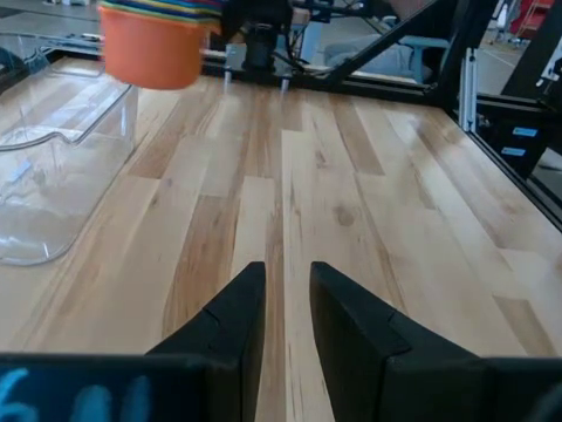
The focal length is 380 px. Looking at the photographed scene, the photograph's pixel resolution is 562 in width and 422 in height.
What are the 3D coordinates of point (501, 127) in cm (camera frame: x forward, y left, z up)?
(78.7, -44.3, 16.8)

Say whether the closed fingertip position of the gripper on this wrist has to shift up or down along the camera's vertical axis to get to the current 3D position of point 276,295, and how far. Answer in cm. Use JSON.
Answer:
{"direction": "down", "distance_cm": 4.7}

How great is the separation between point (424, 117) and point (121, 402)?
0.749 m

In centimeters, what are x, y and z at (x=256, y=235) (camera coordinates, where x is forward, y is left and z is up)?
(35.5, 2.3, -2.3)

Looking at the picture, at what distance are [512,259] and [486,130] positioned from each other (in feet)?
1.624

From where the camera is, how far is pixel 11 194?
345mm

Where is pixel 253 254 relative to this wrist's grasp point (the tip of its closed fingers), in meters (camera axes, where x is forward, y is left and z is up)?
(0.223, 0.028, -0.019)

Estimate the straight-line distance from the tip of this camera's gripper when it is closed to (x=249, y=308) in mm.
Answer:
36

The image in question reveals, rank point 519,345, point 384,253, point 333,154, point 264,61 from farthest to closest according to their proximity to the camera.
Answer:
point 264,61
point 333,154
point 384,253
point 519,345

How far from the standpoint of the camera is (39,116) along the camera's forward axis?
480mm

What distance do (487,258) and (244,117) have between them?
0.374 metres

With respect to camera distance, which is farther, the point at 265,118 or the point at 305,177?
the point at 265,118

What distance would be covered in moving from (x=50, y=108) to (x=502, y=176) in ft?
2.098

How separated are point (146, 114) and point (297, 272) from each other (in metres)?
0.353

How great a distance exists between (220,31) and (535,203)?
0.437 meters

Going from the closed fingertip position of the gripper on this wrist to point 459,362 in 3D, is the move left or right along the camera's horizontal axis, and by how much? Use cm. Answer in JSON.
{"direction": "right", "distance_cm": 1.6}

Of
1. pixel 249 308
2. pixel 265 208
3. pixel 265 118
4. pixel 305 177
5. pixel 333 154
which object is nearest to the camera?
pixel 249 308

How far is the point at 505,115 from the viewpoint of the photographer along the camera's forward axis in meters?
0.774

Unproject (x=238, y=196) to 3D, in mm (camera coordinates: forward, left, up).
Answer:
(403, 46, 16)

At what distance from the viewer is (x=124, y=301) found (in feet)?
0.883

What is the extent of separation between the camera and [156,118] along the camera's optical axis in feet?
1.736

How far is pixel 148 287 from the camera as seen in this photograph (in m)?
0.283

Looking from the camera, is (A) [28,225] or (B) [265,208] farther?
(B) [265,208]

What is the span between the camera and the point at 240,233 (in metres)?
0.353

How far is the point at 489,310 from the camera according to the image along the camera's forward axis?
0.325m

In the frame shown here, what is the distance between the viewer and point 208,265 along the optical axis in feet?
1.028

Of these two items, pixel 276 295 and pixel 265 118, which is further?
pixel 265 118
